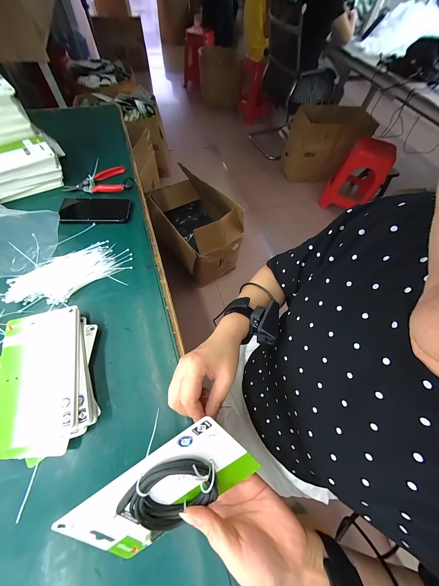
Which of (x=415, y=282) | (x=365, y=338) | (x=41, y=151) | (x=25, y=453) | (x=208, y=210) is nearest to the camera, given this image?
(x=415, y=282)

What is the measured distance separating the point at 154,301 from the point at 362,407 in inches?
13.43

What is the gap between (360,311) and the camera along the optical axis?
0.21 meters

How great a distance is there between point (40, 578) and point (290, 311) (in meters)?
0.43

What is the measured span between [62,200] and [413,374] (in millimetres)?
689

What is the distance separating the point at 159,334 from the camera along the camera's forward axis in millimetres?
360

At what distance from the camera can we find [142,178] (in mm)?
1326

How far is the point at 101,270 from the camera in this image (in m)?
0.41

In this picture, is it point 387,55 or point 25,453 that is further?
point 387,55

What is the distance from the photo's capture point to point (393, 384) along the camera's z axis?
170 millimetres

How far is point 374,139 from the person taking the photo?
1.55m

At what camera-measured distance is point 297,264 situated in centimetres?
31.8

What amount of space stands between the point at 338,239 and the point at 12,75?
2.44 meters

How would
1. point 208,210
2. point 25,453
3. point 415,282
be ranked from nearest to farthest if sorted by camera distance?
point 415,282 → point 25,453 → point 208,210

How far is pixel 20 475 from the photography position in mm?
267

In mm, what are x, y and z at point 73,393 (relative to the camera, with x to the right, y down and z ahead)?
(-208, 143, 285)

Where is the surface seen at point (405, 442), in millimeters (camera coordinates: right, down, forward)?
(153, 122, 164)

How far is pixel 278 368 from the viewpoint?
1.013 feet

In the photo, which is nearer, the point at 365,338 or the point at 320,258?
the point at 365,338

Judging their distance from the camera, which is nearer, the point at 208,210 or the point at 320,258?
the point at 320,258

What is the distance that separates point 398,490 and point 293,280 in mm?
249

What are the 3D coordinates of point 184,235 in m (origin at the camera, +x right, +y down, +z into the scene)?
(-0.218, -0.354, 1.245)

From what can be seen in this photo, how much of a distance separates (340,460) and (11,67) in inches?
99.99
